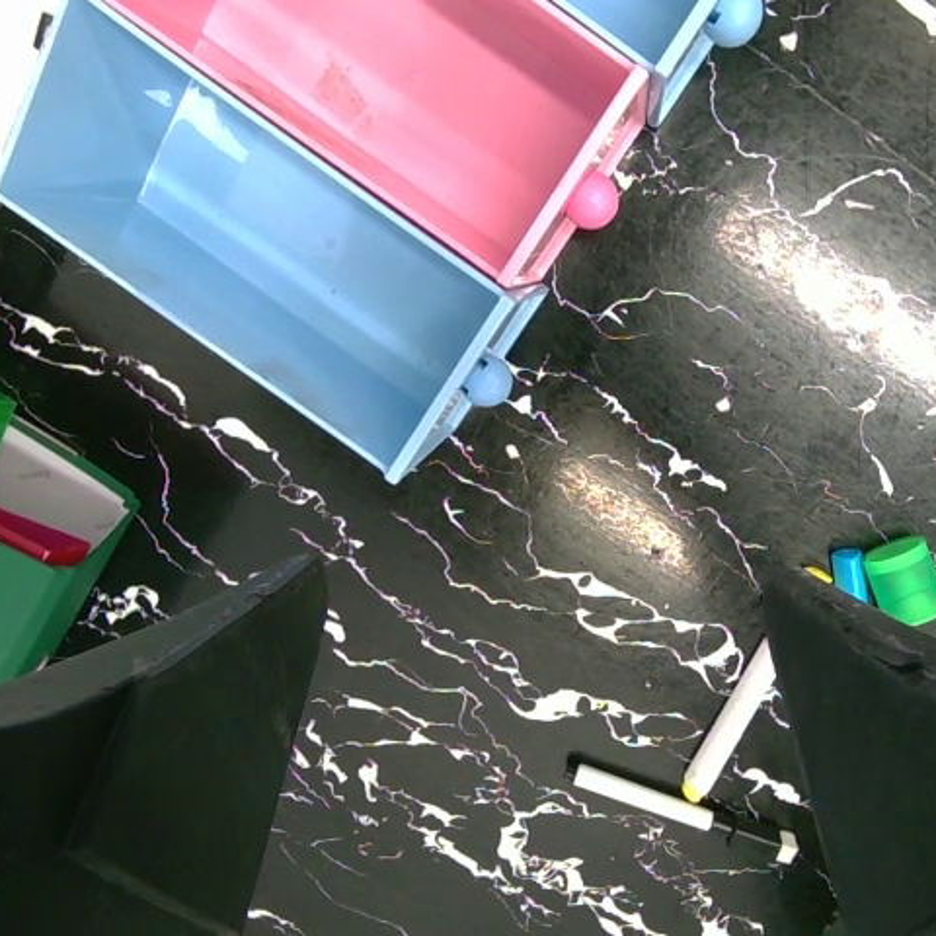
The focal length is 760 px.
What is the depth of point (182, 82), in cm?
29.6
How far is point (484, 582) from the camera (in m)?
0.343
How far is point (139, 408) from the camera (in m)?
0.340
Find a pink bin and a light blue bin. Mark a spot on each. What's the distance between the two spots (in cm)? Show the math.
Pink bin: pixel (484, 116), depth ≈ 29.0 cm
Light blue bin: pixel (137, 160), depth ≈ 30.2 cm
Difference across the image ≈ 14.1 cm
Depth difference = 30.2 - 29.0 = 1.2 cm
Distance = sqrt(difference across the image^2 + depth difference^2) = sqrt(14.1^2 + 1.2^2) = 14.2 cm
